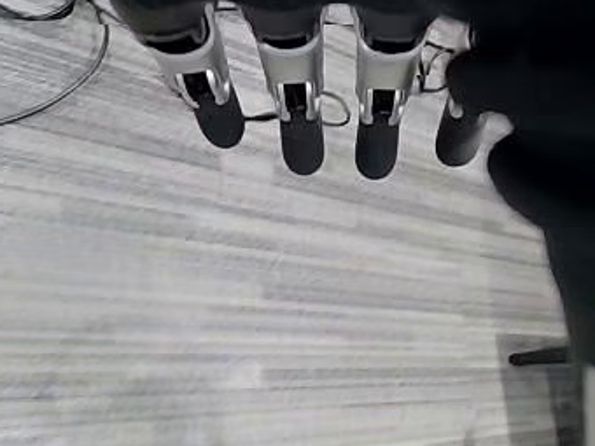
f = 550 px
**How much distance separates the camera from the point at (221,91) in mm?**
The distance from the camera to the point at (221,91) is 161 mm.

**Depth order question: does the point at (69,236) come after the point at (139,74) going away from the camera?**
No

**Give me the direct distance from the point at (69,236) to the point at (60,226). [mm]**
The distance separating the point at (69,236) and the point at (60,226) is roughly 14 mm.

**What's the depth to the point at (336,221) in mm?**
The camera depth at the point at (336,221) is 816 mm.

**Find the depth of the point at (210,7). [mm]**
Looking through the camera, the point at (210,7) is about 122 mm away.

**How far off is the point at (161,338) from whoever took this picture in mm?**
The camera is separated from the point at (161,338) by 630 mm.

